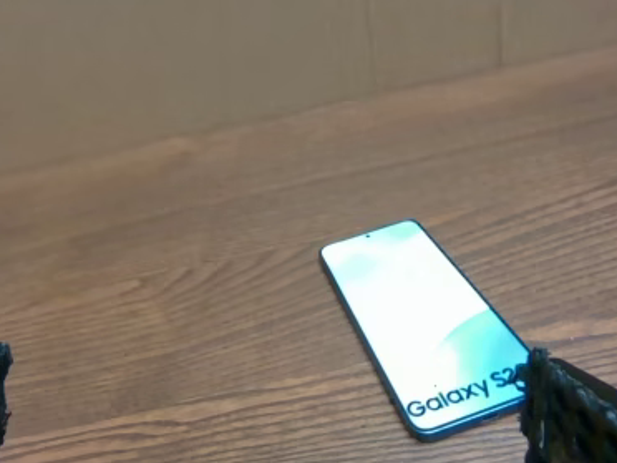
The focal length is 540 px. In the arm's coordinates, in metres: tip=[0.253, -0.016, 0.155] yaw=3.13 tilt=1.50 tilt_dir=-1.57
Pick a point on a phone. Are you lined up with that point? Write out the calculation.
Phone: at (445, 350)
Spot straight below the gripper: below the image
Error right in the image ≈ 0.066 m
Error up in the image ≈ 0.139 m
Image right, in the arm's axes = (cos(yaw), sin(yaw)) = (cos(3.13), sin(3.13)) = (-1.000, 0.012)
Image up, in the arm's axes = (-sin(yaw), cos(yaw)) = (-0.012, -1.000)
Move = error right × image right + error up × image up = 0.066 × (-1.000, 0.012) + 0.139 × (-0.012, -1.000) = (-0.068, -0.138) m
New position = tip + move = (0.253, -0.016) + (-0.068, -0.138) = (0.185, -0.154) m
Distance to move = √((-0.068)² + (-0.138)²) = 0.154 m
Lined up (within 0.02 m)? 0.154 ≥ 0.02, so no
